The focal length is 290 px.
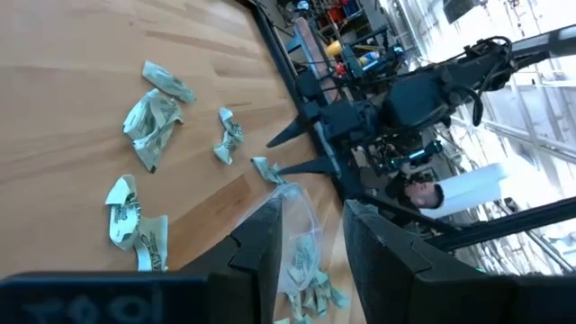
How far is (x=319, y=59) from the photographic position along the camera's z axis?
1.789 m

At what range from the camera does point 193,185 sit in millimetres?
281

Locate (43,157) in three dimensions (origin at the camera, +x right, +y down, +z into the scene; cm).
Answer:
(-14.8, -0.4, 17.3)

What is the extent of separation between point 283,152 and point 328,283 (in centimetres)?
23.4

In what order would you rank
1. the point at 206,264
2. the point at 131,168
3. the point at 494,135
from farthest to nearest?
1. the point at 494,135
2. the point at 131,168
3. the point at 206,264

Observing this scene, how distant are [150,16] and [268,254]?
0.348 m

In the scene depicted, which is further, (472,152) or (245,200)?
(472,152)

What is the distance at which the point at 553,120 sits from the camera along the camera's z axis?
136.38 inches

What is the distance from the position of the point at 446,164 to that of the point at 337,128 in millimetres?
4397

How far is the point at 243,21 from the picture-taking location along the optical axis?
2.044 feet

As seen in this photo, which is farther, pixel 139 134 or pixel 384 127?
pixel 384 127

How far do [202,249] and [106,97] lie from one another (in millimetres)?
148

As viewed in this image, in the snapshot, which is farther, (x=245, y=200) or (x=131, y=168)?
(x=245, y=200)

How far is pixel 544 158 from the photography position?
11.871ft

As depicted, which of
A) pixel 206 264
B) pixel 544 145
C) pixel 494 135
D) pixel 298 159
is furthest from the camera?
pixel 494 135

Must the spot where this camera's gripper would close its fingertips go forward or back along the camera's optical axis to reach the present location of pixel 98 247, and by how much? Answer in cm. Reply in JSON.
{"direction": "forward", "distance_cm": 7.2}

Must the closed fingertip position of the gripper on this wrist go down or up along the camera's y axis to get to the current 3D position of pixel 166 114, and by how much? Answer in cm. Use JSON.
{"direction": "up", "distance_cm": 6.5}

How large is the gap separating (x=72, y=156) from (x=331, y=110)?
0.894 ft

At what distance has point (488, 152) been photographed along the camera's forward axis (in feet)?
13.393

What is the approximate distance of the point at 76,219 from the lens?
0.579 feet

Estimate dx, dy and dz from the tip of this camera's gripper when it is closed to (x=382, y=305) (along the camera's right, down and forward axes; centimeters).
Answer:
(1.6, 2.0, -2.8)

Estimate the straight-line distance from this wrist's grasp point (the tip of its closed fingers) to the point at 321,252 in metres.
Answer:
0.415

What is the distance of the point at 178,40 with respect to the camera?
0.357 m

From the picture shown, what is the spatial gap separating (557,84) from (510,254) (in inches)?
85.71

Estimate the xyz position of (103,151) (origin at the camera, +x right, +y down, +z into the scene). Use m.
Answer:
(-0.135, -0.010, 0.210)

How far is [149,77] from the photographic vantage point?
28.1 cm

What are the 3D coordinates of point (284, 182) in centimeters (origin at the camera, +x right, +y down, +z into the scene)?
(-0.8, 2.8, 47.5)
